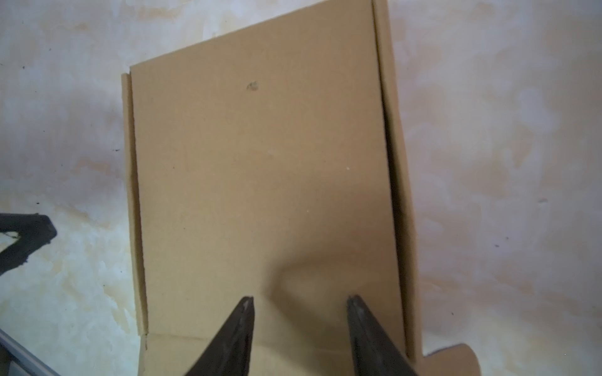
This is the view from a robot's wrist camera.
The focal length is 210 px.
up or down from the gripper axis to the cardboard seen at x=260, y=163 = up
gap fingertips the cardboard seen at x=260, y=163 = 7 cm
